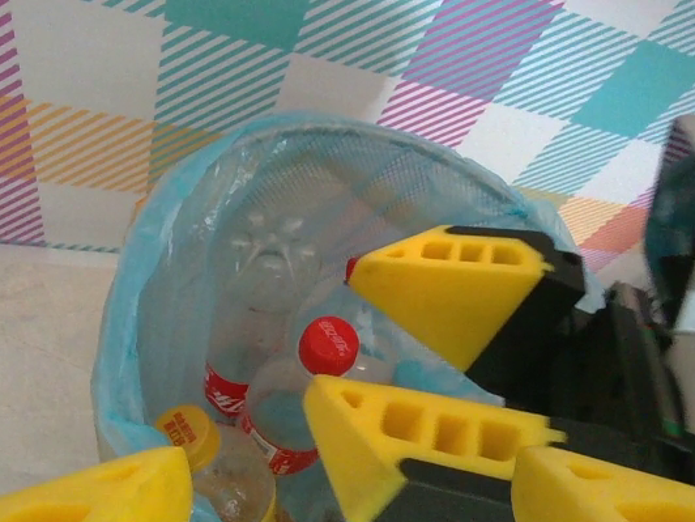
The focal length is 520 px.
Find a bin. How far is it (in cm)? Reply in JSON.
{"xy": [146, 291], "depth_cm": 19.9}
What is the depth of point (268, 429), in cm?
29.0
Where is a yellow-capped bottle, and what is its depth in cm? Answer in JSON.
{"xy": [186, 428], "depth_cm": 25.6}
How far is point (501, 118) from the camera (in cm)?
45.2
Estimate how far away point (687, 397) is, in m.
0.140
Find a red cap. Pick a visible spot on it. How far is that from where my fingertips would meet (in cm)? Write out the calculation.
Where the fingertips would meet: at (352, 473), depth ~ 9.3 cm
Red cap: at (327, 346), depth ~ 26.1 cm
Forward = object depth - fingertip depth = 26.1 - 9.3 = 16.8 cm
Right of the fingertips ~ -1.1 cm
Down from the fingertips ~ -0.1 cm
Total distance = sqrt(forward**2 + right**2 + down**2) = sqrt(16.8**2 + (-1.1)**2 + (-0.1)**2) = 16.8 cm
